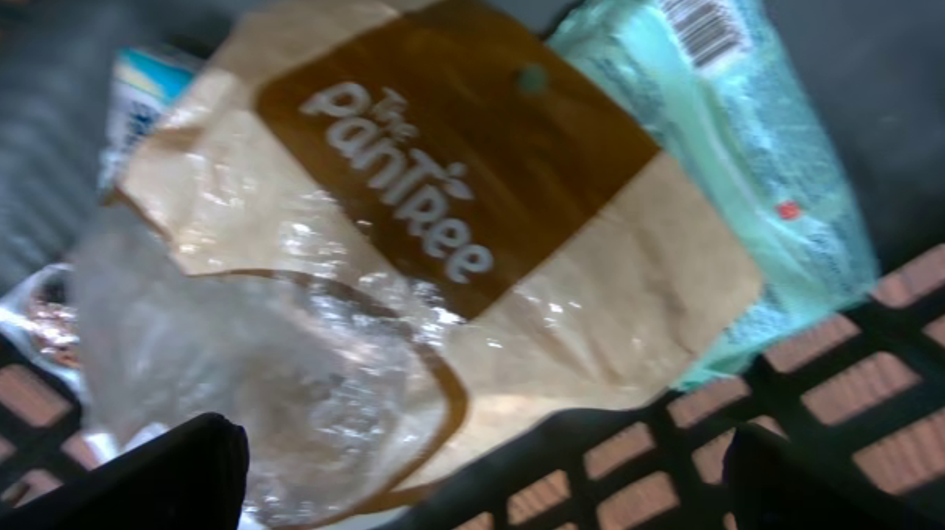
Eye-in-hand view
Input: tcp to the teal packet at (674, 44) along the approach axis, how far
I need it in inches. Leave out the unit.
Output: 3.4
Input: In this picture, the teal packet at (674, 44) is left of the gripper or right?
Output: right
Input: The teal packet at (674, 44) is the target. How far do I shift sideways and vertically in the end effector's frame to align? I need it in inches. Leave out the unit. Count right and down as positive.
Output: (2.2, -2.6)
